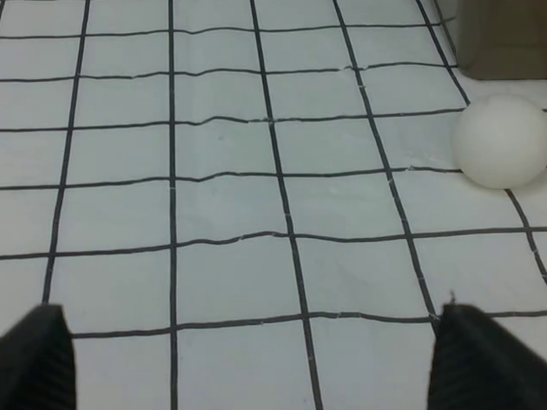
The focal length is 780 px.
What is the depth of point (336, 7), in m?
0.454
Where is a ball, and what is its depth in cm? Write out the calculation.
Location: (502, 128)
Endpoints: (501, 94), (501, 188)
Apparent size = 188 - 94 = 94 px
True size: about 4.0 cm
Distance = focal length * true size / apparent size = 780 * 4.0 / 94 = 33.2 cm
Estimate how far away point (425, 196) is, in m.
0.336
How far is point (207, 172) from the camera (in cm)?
34.8
